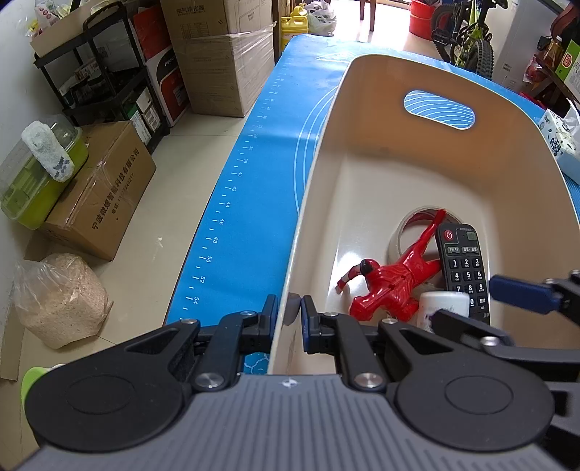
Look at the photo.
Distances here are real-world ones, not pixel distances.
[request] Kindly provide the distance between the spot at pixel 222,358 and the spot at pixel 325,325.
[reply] 4.6 cm
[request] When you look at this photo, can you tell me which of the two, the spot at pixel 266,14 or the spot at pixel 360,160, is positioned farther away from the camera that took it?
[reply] the spot at pixel 266,14
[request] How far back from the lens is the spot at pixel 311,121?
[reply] 31.8 cm
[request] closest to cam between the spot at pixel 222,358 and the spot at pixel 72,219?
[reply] the spot at pixel 222,358
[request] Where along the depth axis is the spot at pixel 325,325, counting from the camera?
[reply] 10.1 cm
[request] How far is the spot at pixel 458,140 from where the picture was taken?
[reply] 24.0 cm
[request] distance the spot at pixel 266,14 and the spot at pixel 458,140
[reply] 101.5 cm
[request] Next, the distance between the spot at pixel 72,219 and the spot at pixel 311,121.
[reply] 63.2 cm
